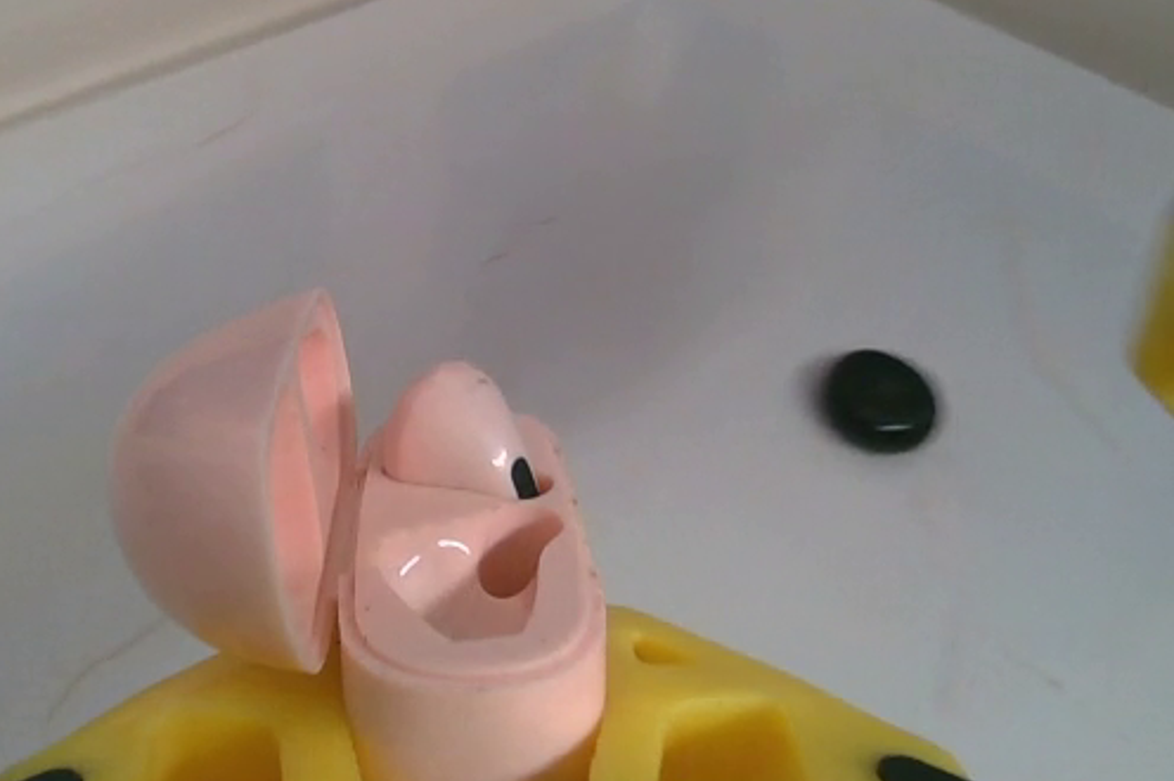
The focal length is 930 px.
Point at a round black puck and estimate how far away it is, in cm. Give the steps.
Pixel: (884, 398)
Edges: (852, 446), (901, 357)
Size in pixels = sqrt((901 - 852)^2 + (446 - 357)^2) = 102 px
Real size: about 4.4 cm
Depth = focal length * real size / size in pixels = 930 * 4.4 / 102 = 40.1 cm
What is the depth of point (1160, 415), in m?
0.41
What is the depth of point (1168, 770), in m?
0.30
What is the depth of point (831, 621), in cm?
33.1
